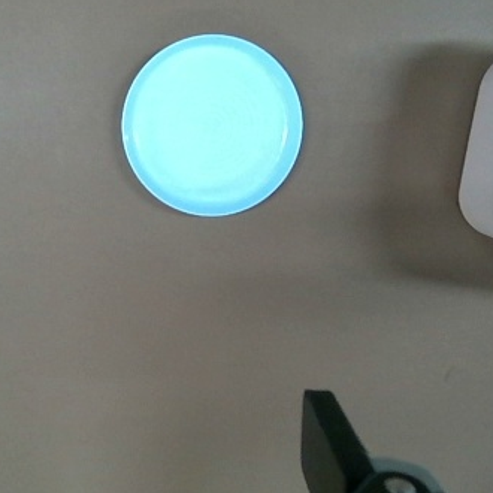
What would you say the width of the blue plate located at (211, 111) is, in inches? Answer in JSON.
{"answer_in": 7.3}

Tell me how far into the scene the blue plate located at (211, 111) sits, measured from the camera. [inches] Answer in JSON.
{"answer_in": 24.0}

